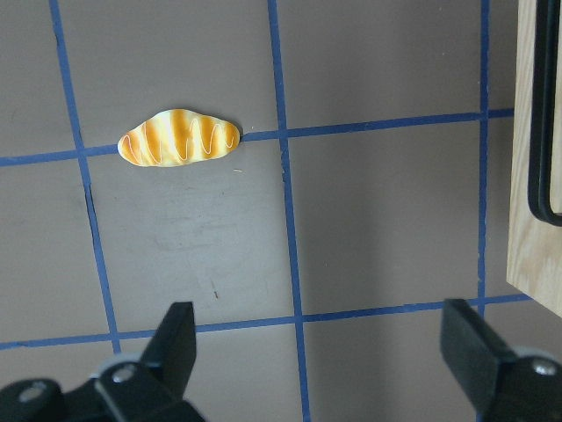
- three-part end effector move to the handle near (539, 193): Right 180 millimeters, then up 17 millimeters, then forward 171 millimeters
